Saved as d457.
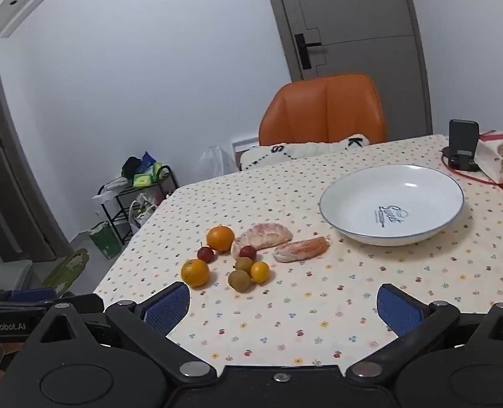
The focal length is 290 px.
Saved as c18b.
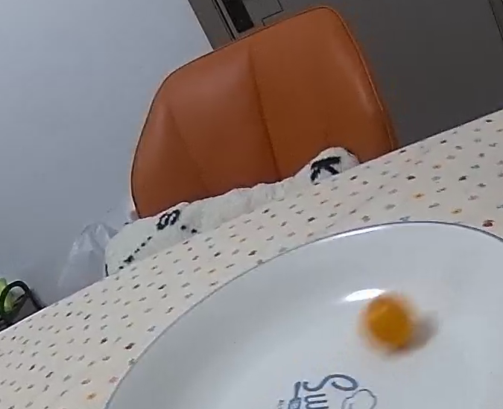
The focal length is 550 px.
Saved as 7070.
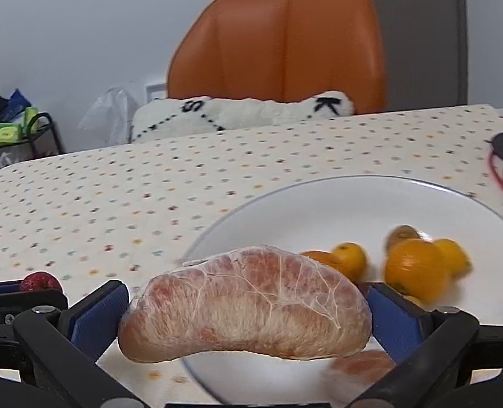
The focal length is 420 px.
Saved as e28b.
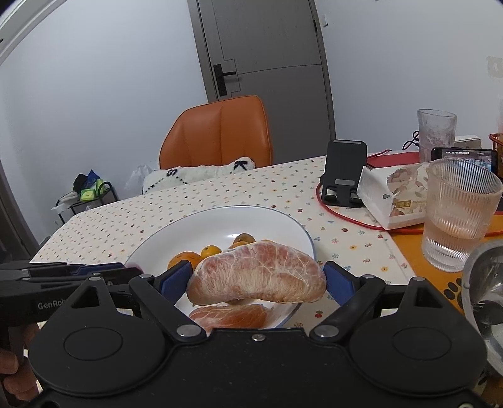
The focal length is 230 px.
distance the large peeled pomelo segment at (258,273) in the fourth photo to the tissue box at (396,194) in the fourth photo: 0.19 meters
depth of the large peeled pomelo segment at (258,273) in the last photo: 0.12 meters
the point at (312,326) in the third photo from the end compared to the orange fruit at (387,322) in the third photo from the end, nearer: the orange fruit at (387,322) in the third photo from the end
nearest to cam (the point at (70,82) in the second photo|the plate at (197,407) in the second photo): the plate at (197,407) in the second photo
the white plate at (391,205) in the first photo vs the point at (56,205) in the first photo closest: the white plate at (391,205) in the first photo
